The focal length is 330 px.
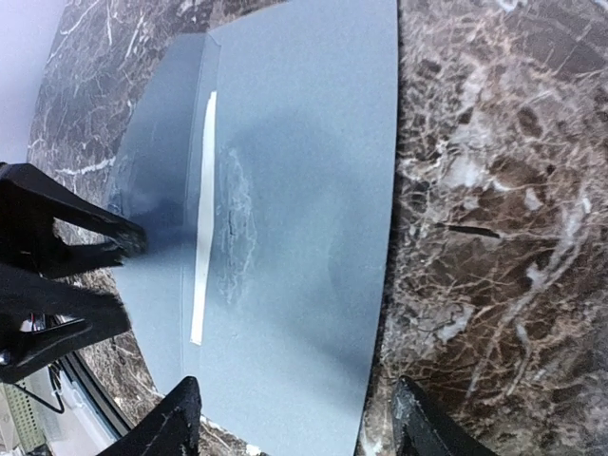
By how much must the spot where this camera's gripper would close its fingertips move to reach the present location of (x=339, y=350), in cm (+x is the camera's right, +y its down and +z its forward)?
(1.7, -0.6, 2.4)

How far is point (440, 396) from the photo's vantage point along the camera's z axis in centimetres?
9.7

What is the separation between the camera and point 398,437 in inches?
3.37

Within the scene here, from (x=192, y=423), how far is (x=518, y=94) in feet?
0.48

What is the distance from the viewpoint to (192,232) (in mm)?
162

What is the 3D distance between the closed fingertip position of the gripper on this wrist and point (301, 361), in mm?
33

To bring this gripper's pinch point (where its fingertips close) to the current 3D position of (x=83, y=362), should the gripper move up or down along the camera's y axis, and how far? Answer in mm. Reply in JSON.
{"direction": "down", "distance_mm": 92}

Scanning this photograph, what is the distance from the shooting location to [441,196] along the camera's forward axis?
98mm

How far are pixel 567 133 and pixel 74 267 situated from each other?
22.1 centimetres

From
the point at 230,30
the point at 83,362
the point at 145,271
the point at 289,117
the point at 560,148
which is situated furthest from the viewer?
the point at 83,362

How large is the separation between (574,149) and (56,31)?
722 mm

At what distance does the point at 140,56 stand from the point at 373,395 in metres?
0.26

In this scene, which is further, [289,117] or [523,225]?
[289,117]

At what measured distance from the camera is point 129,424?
22.6 centimetres

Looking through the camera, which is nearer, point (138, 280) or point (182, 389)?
point (182, 389)

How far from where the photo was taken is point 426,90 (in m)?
0.10

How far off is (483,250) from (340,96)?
7.5 centimetres

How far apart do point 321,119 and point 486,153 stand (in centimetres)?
6.3

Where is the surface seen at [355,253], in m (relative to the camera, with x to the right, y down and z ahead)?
(0.021, 0.009, 0.114)

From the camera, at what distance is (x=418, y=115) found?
0.10m

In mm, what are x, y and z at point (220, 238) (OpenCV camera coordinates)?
(-35, 5, 150)

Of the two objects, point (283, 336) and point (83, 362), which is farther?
point (83, 362)

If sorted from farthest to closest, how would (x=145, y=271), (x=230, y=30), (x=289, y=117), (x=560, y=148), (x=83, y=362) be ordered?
(x=83, y=362) > (x=145, y=271) > (x=230, y=30) > (x=289, y=117) > (x=560, y=148)

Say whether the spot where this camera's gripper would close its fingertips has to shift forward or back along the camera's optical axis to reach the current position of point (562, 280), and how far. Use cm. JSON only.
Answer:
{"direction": "back", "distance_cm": 1.8}

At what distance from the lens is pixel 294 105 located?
0.420 feet

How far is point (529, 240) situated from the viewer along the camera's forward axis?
0.271 feet

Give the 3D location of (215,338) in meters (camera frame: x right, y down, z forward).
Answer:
(-0.040, 0.055, 0.155)
